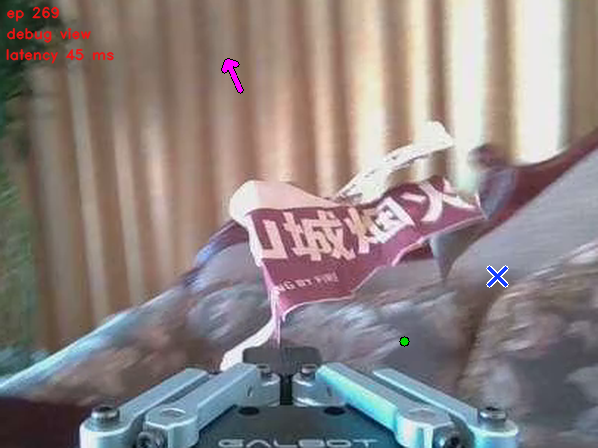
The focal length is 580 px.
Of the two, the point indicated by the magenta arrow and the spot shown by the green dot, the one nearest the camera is the spot shown by the green dot.
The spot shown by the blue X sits 1.46 metres from the camera.
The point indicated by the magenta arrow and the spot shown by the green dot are 1.34 metres apart.
